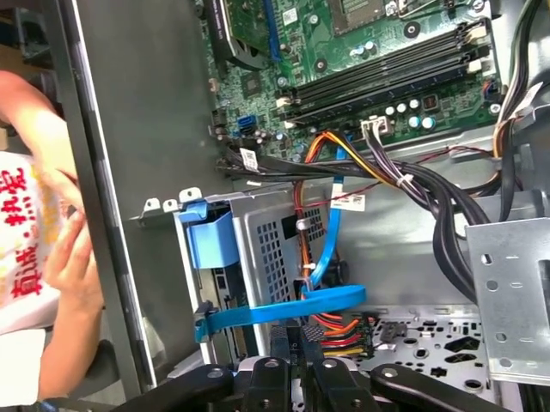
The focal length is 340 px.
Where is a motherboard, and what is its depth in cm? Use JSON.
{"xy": [302, 68], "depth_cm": 30.1}
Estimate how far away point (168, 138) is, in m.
0.287
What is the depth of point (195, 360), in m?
0.247
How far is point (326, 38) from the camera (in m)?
0.287
